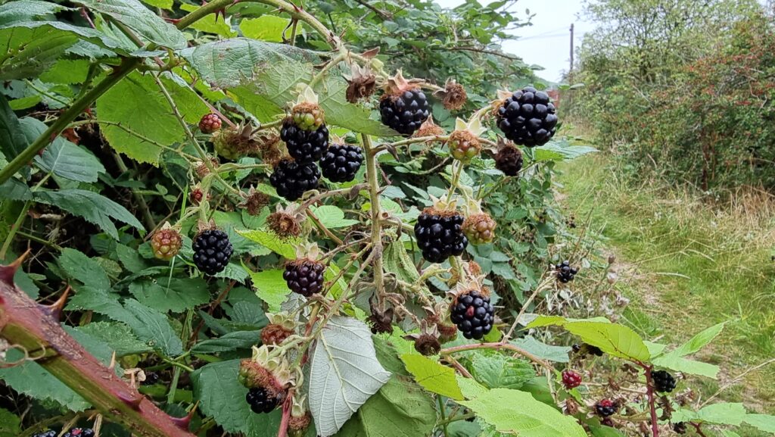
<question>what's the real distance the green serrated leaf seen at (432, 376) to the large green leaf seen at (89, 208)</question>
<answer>0.203 m</answer>
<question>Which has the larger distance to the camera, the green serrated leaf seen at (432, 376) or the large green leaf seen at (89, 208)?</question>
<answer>the large green leaf</answer>
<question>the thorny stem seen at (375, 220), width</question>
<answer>0.004 m</answer>
